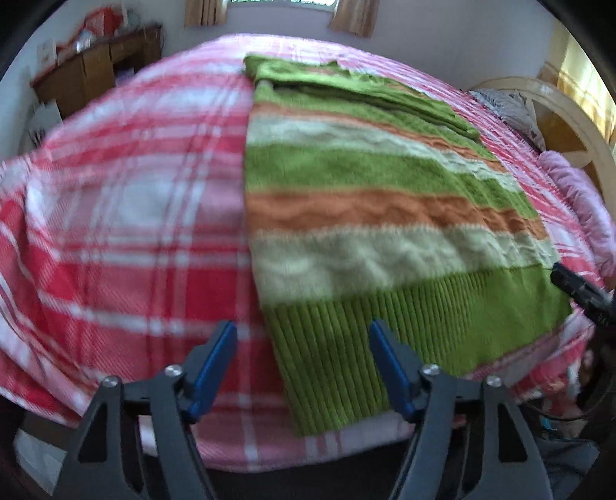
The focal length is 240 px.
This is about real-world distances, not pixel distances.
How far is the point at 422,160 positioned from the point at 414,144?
0.097 feet

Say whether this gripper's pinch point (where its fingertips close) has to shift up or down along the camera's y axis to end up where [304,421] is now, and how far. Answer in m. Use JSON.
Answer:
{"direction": "down", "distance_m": 0.044}

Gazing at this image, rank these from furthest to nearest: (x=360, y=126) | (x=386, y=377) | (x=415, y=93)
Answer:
1. (x=415, y=93)
2. (x=360, y=126)
3. (x=386, y=377)

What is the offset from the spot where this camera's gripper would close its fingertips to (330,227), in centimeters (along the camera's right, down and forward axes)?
(1.7, -5.4, 0.4)

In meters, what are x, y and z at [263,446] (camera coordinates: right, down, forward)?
(-0.019, 0.095, 0.091)

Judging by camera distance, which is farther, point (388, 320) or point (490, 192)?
point (490, 192)

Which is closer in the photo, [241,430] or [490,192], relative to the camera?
[241,430]

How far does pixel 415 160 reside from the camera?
183 mm

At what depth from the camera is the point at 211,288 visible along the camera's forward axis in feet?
0.391

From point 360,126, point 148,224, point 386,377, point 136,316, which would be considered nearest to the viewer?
point 386,377

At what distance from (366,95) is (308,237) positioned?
0.245 meters

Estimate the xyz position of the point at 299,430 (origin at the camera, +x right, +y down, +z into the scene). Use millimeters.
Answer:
(-1, 85, 96)

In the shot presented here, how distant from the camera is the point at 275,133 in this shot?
0.167 meters

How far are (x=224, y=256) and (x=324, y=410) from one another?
0.323ft

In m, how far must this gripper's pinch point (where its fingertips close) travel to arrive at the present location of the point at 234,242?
0.059

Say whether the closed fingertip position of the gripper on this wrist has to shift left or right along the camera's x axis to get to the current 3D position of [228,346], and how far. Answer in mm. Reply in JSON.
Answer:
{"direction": "left", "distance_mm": 32}

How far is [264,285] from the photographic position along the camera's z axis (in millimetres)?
117

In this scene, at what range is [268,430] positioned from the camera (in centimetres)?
9.6

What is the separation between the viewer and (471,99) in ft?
2.839

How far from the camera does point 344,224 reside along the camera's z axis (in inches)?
5.40

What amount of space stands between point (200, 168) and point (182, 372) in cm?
13.5

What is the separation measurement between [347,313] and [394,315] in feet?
0.094

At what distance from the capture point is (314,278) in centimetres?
12.2

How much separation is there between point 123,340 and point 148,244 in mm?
59

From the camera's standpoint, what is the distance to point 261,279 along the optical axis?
118 mm

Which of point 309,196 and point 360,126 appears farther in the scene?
point 360,126

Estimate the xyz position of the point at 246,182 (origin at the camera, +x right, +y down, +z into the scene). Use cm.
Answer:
(-3.5, -5.1, 14.3)
